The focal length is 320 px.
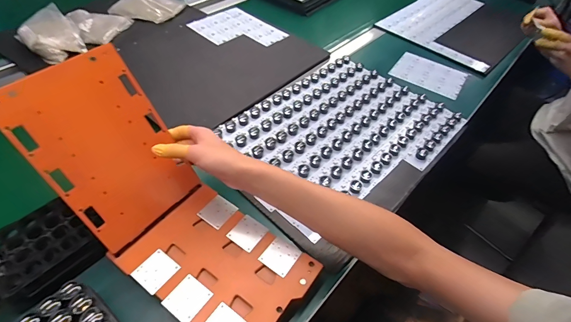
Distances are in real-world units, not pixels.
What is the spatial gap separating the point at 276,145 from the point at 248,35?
1.374 ft

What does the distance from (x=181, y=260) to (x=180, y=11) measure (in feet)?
2.575

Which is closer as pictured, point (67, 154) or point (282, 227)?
point (67, 154)

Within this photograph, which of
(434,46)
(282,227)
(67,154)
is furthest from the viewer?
(434,46)

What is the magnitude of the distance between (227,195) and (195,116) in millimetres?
202

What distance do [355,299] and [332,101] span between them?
2.066 feet

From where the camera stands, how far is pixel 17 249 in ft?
1.396

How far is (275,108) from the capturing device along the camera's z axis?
0.707 meters

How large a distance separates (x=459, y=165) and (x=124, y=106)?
3.573ft

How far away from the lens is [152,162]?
0.466 meters

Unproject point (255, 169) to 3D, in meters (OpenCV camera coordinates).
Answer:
(-0.041, 0.012, 0.433)

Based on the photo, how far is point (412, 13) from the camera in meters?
1.048

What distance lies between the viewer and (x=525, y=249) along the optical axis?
1.492 m

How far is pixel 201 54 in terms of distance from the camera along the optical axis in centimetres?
80.6

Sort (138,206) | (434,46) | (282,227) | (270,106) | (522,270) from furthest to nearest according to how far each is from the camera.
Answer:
(522,270) → (434,46) → (270,106) → (282,227) → (138,206)

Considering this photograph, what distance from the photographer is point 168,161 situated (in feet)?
1.602

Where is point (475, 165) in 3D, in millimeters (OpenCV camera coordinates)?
(646, 15, 1105)

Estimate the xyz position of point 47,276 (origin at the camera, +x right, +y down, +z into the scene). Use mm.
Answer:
(-316, 153, 431)

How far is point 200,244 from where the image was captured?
0.465m

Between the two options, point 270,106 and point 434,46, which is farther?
point 434,46

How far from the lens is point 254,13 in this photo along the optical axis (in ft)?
3.774

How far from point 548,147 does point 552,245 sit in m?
0.781
